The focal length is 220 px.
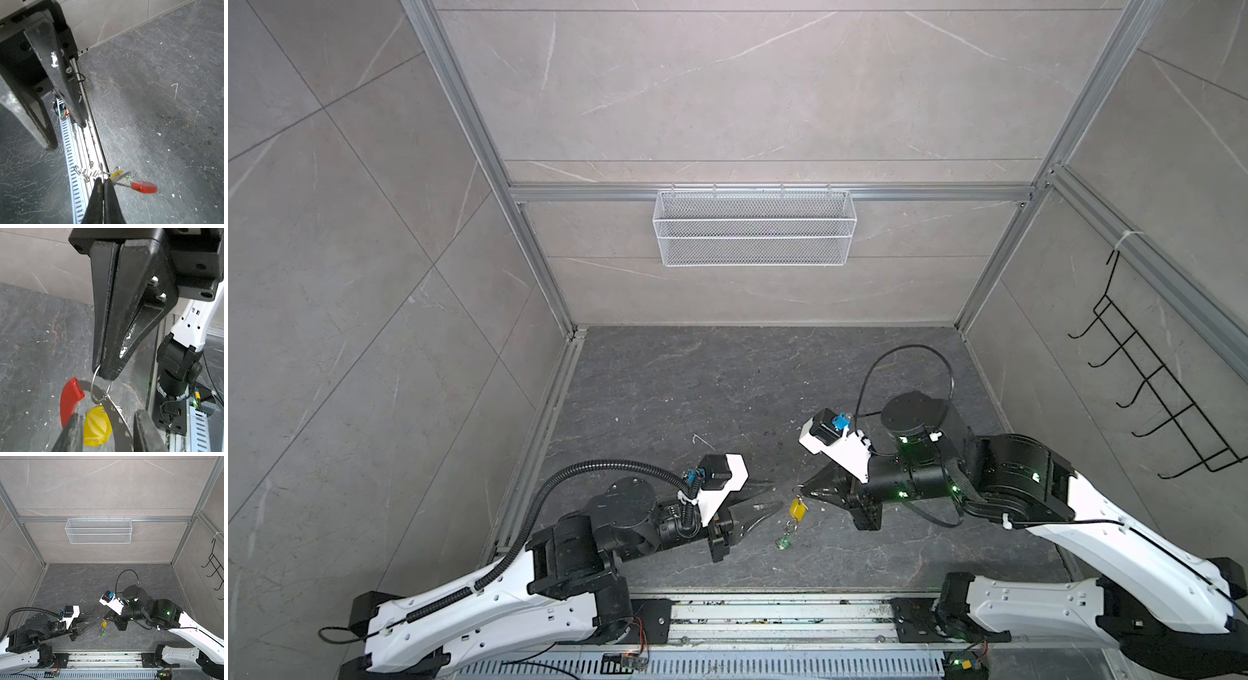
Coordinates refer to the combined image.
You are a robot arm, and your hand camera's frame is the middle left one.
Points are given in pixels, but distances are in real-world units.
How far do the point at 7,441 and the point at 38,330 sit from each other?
30.1cm

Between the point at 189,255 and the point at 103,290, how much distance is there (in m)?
0.056

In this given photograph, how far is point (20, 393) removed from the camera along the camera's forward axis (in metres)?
0.510

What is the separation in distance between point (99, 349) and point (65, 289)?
0.769m

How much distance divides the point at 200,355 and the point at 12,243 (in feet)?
2.502

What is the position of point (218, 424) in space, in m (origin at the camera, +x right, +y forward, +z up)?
(0.228, 0.504, -0.163)

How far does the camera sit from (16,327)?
2.179 ft

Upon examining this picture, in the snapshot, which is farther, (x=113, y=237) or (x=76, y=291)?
(x=76, y=291)

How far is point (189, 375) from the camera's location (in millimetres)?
451

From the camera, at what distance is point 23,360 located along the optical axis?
0.578 meters

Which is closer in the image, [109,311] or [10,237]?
[109,311]

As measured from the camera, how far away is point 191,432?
484mm

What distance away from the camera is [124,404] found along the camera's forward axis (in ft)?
1.697

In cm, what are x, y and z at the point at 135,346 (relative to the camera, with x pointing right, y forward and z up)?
(1.5, 14.9, -0.3)

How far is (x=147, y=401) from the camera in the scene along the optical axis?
53.3cm

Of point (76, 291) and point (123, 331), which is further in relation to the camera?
point (76, 291)

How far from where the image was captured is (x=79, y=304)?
78.4 centimetres
